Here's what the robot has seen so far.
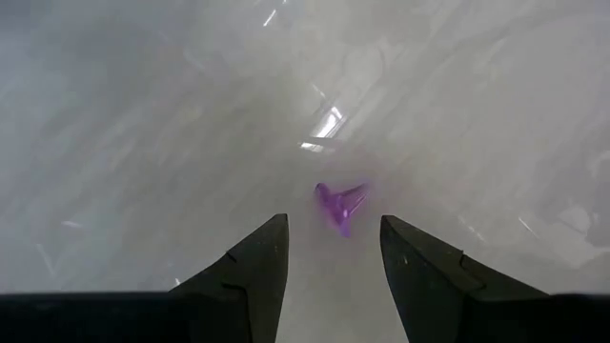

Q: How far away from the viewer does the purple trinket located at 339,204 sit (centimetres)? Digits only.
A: 12.6
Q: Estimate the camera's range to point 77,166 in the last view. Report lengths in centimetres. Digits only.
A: 10.6
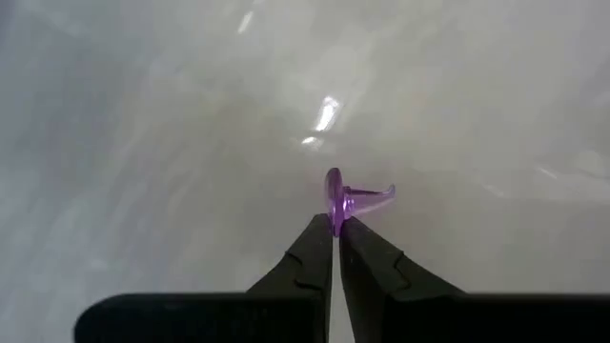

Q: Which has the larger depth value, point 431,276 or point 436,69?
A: point 436,69
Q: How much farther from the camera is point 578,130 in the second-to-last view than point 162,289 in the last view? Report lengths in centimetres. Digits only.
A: 2.8
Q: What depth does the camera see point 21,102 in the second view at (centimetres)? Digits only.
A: 10.0
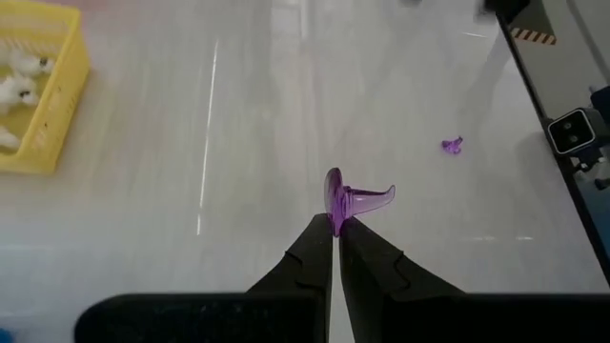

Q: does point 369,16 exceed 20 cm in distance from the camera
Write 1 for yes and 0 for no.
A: 1
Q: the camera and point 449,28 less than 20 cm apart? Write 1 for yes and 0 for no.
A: 0
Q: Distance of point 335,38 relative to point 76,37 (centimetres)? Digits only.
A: 27.8
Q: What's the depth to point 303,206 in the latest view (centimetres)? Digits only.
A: 30.1
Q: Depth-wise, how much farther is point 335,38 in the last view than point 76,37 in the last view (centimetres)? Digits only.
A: 12.4
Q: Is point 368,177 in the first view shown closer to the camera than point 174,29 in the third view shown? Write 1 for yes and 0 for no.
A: 1
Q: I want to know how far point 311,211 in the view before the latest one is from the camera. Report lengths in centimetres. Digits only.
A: 12.4
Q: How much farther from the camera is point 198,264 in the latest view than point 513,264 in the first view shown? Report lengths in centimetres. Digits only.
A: 11.4
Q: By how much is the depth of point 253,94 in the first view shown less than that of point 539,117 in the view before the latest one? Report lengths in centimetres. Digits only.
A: 2.3
